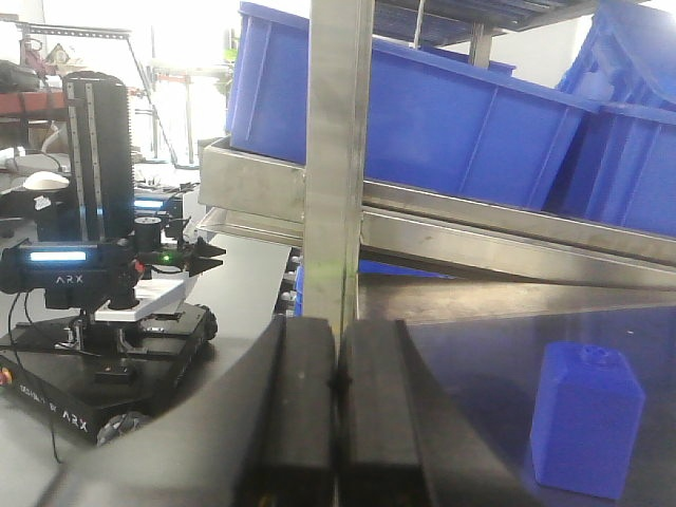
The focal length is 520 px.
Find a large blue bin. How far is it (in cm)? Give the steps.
Location: (620, 184)
Endpoints: (611, 223), (633, 105)
Apparent size = sqrt((633 - 611)^2 + (223 - 105)^2) = 120 px
Actual size: about 14.4 cm
Distance from the camera = focal length * actual size / apparent size = 520 * 14.4 / 120 = 62.4 cm
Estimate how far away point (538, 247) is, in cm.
59.7
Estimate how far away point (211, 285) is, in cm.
221.5
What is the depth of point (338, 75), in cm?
52.6
